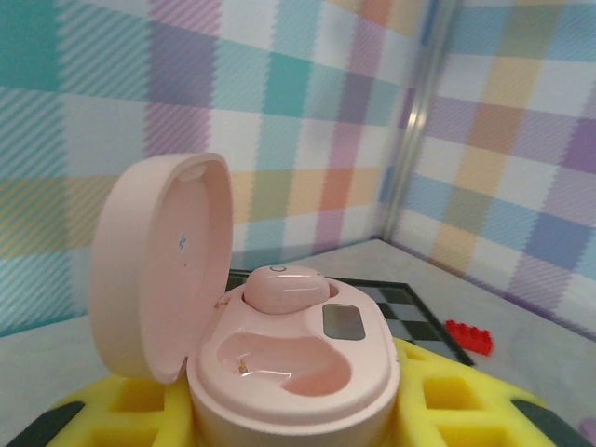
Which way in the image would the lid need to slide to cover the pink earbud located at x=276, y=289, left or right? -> Right
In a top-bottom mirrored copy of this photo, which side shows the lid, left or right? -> Left
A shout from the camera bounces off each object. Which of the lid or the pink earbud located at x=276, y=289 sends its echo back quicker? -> The lid
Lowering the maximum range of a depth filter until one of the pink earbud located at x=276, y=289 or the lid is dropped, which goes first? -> The pink earbud
